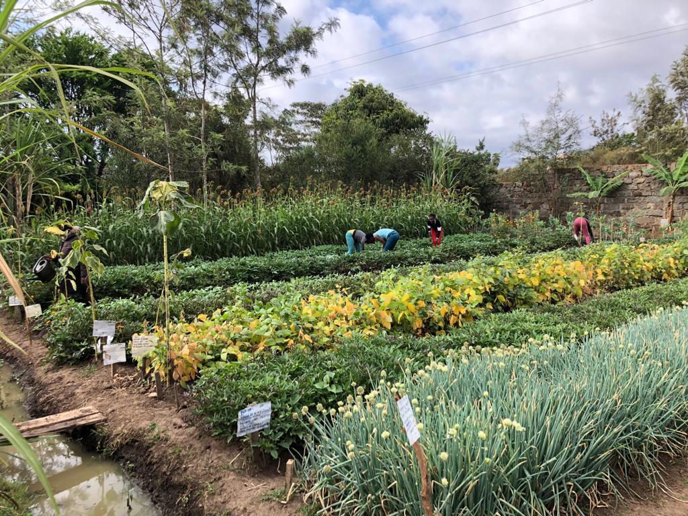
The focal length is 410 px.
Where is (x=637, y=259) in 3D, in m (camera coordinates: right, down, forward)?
(4.54, 0.03, 6.30)

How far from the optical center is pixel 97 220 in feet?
25.8

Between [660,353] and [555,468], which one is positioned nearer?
[555,468]

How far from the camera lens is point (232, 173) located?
587 inches

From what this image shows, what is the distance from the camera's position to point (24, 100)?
5.56 ft

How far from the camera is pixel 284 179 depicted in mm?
17344

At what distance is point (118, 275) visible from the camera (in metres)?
5.75

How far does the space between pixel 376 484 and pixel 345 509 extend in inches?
6.6

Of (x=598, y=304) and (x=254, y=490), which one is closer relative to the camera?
(x=254, y=490)

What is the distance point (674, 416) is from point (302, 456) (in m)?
2.06

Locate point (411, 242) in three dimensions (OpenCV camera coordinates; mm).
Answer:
(1625, -380, 9781)

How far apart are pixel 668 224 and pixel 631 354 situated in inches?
510

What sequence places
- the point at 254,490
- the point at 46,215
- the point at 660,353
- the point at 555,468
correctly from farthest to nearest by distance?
the point at 46,215
the point at 660,353
the point at 254,490
the point at 555,468

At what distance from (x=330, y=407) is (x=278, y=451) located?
0.39m

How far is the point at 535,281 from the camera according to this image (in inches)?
196

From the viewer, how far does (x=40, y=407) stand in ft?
10.7

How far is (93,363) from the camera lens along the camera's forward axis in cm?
372

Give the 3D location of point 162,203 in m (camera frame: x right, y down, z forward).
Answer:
(-1.27, -0.38, 2.85)

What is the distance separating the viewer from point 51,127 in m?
3.61

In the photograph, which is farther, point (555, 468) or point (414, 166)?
point (414, 166)

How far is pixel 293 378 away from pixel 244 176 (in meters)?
15.0

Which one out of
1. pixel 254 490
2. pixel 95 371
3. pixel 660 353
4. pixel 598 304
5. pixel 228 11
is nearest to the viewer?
pixel 254 490

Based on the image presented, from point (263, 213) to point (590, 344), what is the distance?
25.5 ft
